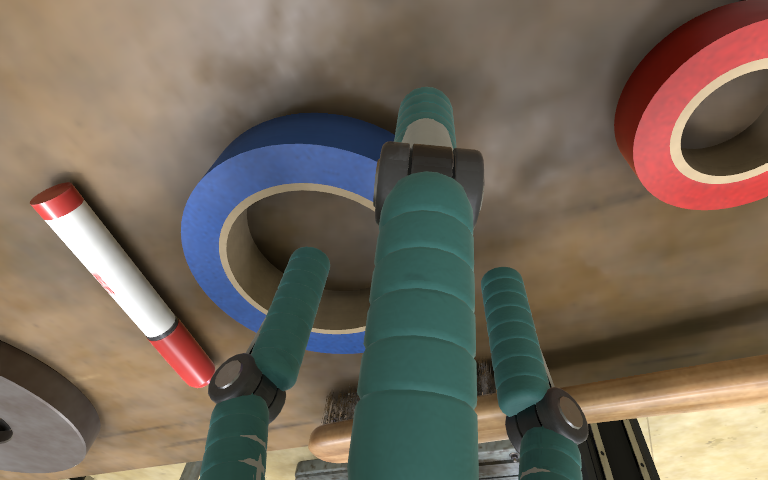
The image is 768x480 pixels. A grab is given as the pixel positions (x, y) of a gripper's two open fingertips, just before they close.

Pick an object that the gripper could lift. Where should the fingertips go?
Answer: [[121, 319], [208, 304]]

